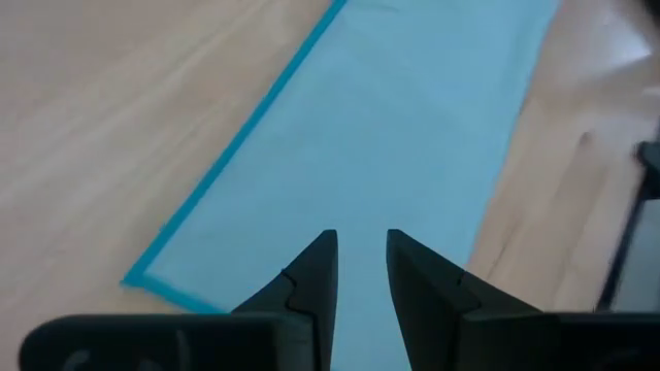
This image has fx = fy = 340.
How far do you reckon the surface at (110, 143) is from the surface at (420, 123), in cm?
19.1

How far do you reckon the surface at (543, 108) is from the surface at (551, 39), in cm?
7.9

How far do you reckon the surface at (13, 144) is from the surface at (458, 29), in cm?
29.8

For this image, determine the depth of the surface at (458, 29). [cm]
27.2

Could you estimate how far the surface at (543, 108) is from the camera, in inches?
11.7

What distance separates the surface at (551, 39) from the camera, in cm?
32.0

